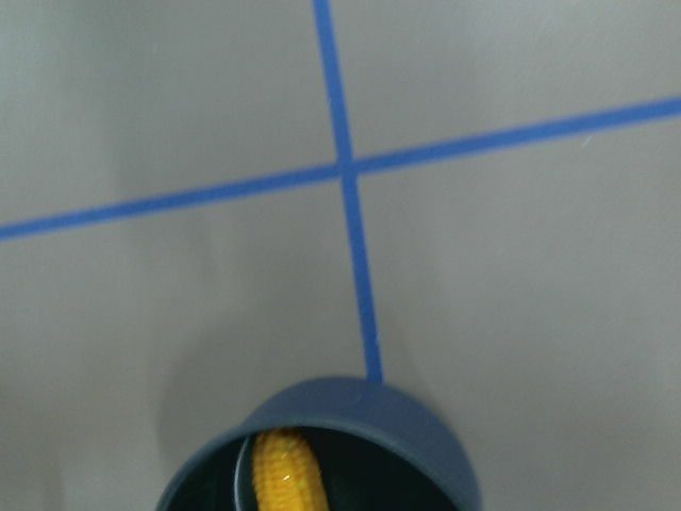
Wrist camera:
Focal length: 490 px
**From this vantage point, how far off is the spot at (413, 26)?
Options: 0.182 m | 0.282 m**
0.282 m

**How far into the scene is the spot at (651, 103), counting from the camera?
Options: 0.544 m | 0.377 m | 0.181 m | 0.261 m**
0.261 m

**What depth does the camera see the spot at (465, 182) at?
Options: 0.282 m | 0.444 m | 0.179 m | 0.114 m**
0.282 m

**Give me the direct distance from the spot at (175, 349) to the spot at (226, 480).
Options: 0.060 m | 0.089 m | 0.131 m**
0.089 m

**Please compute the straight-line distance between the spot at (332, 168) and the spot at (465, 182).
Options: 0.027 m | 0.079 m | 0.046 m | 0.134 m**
0.079 m

